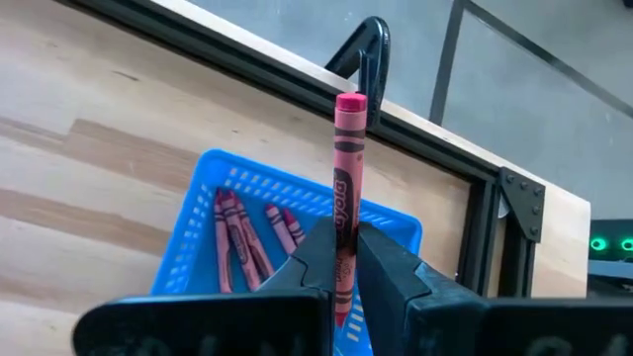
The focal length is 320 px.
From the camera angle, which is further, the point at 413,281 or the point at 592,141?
the point at 592,141

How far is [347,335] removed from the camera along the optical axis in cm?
23.3

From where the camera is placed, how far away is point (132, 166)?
21.4 centimetres

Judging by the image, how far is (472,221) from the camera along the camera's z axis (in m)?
0.307

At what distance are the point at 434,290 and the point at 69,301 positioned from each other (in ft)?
0.731

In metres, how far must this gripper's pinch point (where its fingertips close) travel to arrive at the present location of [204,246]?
0.148

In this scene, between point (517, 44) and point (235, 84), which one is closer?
point (235, 84)

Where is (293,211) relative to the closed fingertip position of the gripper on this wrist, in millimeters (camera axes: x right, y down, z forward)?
(-33, 6, 135)

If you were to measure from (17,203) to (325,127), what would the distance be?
0.687ft

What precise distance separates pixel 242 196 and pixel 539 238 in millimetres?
287

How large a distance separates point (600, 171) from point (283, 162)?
2.227m

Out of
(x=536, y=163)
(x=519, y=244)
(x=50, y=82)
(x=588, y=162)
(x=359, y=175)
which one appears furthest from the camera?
(x=588, y=162)

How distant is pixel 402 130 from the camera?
0.283 m

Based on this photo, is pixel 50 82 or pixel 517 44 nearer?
pixel 50 82

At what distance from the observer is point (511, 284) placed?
0.305 metres

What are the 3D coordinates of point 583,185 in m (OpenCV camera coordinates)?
(1.412, 0.038, 1.724)

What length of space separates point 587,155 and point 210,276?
2216 millimetres

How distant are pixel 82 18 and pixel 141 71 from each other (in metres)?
0.050

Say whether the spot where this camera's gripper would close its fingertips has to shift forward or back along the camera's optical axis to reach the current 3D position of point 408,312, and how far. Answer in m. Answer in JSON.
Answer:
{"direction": "back", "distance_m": 0.050}

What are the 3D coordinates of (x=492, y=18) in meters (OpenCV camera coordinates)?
(0.882, -0.833, 1.656)

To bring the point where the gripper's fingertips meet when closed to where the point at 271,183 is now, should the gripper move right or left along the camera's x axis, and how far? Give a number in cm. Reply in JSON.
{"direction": "left", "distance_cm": 4.3}

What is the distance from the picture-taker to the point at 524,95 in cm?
166.3

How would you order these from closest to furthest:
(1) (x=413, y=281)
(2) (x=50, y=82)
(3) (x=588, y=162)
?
(1) (x=413, y=281), (2) (x=50, y=82), (3) (x=588, y=162)

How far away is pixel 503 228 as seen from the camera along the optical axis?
0.321m

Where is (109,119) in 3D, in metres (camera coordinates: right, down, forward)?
(-0.143, -0.040, 0.213)

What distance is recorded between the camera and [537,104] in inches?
66.47

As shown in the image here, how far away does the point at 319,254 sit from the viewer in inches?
3.07
